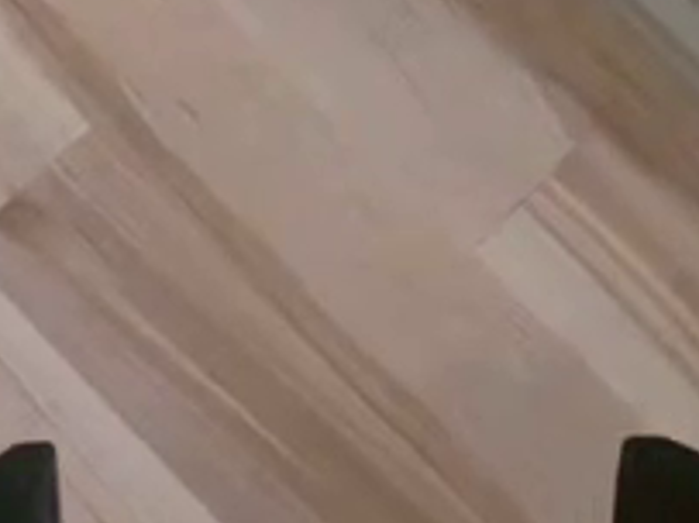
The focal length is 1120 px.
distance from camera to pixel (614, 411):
270 millimetres.
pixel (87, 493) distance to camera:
255 millimetres.
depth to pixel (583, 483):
266 millimetres.
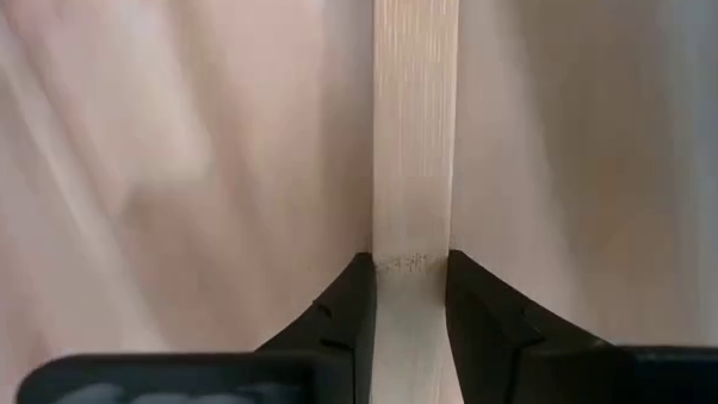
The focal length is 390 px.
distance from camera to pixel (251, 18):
103 millimetres.
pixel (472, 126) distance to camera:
102 millimetres.
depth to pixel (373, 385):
107 millimetres.
